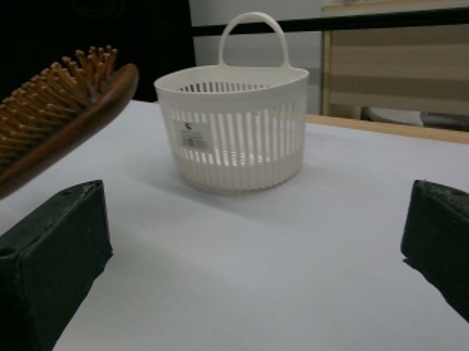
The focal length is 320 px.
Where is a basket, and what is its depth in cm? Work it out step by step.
Position in the image: (234, 128)
Opposite edges: (165, 124), (307, 87)
Size in the image = sqrt((307 - 165)^2 + (124 - 87)^2) = 147 px
Real size: about 14.1 cm
Distance from the camera = focal length * real size / size in the image = 320 * 14.1 / 147 = 30.7 cm
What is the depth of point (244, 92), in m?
0.27
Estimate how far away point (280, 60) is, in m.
1.52
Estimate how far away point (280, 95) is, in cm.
27.5
